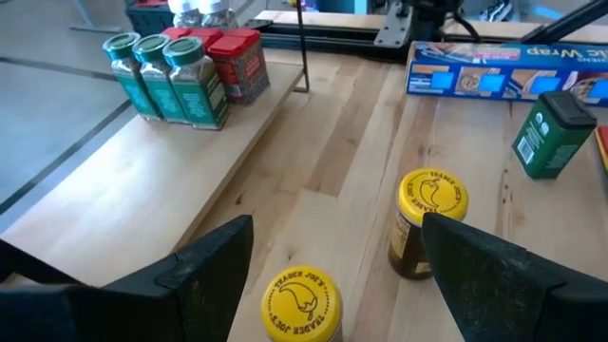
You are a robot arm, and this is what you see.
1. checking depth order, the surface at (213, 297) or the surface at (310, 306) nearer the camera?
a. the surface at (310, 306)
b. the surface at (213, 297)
b
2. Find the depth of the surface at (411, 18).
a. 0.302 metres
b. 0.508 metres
b
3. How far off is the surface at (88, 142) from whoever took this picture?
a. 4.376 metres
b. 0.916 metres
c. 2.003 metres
c
